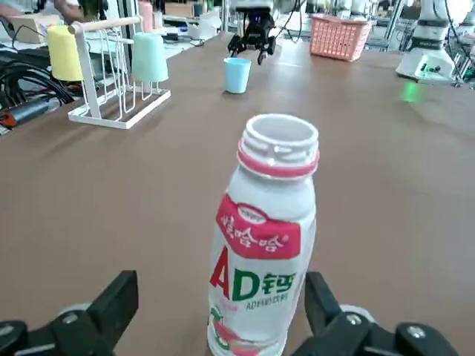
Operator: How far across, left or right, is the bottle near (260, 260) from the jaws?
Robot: Right: 2.0 cm.
